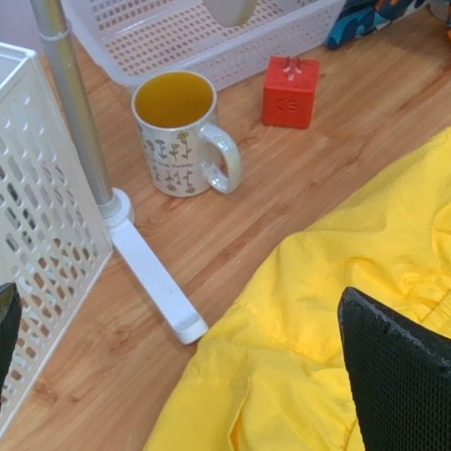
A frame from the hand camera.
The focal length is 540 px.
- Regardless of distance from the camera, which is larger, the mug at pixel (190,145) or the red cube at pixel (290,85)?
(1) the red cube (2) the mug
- 2
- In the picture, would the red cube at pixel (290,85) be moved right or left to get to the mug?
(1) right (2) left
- 2
